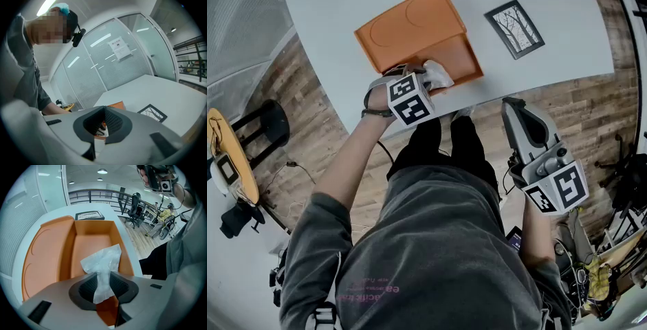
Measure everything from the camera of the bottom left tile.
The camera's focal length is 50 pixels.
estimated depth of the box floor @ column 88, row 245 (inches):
6
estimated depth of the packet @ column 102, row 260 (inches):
4
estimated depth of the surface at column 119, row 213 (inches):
71
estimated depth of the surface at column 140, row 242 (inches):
47
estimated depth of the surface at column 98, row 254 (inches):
4
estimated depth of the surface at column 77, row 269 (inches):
4
